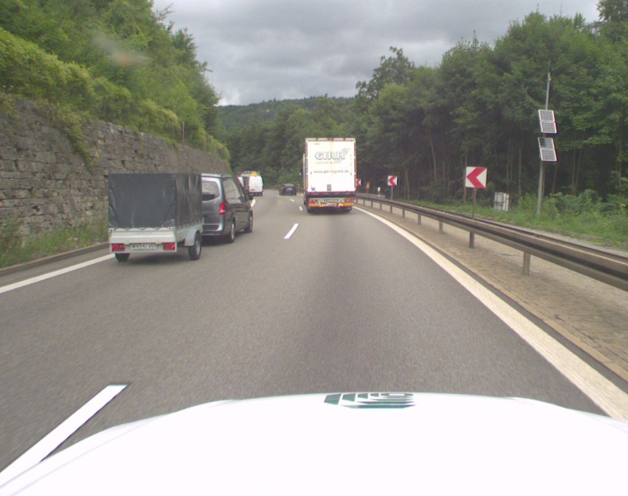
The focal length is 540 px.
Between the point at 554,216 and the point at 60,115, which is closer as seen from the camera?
the point at 60,115

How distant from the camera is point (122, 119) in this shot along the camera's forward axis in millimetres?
22076

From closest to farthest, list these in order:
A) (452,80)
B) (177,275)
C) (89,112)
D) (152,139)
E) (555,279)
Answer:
(555,279), (177,275), (89,112), (152,139), (452,80)

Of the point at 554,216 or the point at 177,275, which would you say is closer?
the point at 177,275

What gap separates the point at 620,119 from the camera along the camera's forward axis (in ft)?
104

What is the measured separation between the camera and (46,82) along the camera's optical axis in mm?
15894

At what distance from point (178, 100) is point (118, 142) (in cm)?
1394

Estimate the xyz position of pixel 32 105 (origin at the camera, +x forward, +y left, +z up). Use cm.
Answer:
(1478, 734, 378)

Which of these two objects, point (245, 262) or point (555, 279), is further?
point (245, 262)

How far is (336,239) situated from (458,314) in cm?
951

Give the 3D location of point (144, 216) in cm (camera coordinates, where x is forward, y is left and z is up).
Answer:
(999, 295, 58)

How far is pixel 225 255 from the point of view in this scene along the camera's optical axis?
505 inches

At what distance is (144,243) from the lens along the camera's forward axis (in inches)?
390

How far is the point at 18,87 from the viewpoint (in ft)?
48.7

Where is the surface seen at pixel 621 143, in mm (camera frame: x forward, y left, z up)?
(30985, -18741, 6191)

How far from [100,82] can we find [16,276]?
11507mm

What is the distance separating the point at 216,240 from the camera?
44.6 feet

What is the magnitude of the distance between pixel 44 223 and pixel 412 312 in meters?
10.9

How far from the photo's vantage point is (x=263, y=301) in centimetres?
765

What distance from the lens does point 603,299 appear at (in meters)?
7.53

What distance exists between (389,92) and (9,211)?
56.7m

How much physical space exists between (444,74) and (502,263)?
38.4 m

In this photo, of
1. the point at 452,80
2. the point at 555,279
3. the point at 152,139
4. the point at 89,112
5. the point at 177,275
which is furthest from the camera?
the point at 452,80
